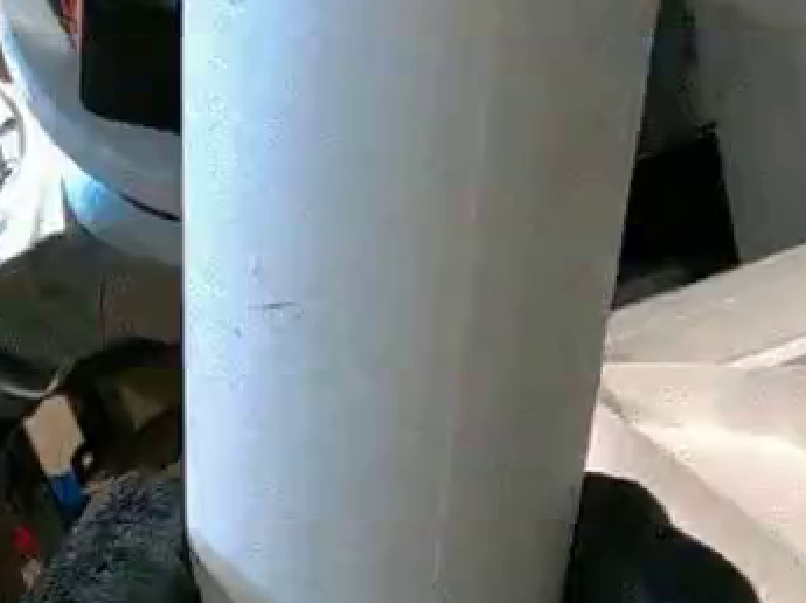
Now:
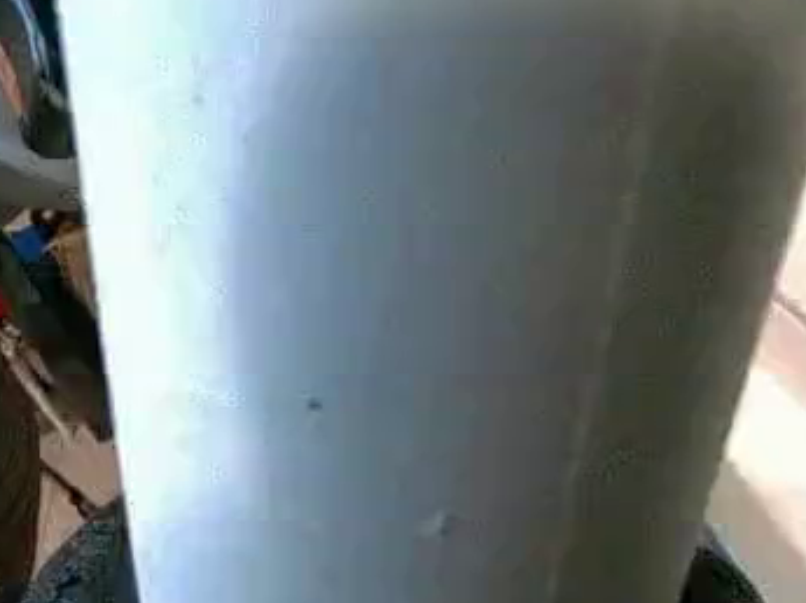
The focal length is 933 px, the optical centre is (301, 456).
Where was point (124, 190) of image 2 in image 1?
[267, 47]
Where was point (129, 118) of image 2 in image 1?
out of view
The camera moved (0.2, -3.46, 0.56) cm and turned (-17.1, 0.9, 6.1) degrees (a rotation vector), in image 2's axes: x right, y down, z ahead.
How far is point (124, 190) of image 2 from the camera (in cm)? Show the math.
Match in image 1: (267, 47)
Lens distortion: small
With the camera's turn undone = (267, 47) rotated by (17.1, -0.9, -6.1) degrees = (174, -340)
Shift in y = -340 - 190 = -530 px
Pixels from centre = -340 - 456 = -796 px
Depth = (focal length * move down - pixels from centre * move ahead) / shift = (933 * (-3.46) - (-796) * 0.56) / (-530) = (-3228.18 - (-445.76)) / (-530) = -2782.42 / (-530) = 5.2 cm
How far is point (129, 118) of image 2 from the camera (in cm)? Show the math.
Match in image 1: out of view, so can't triangulate
Depth ≈ 5.0 cm
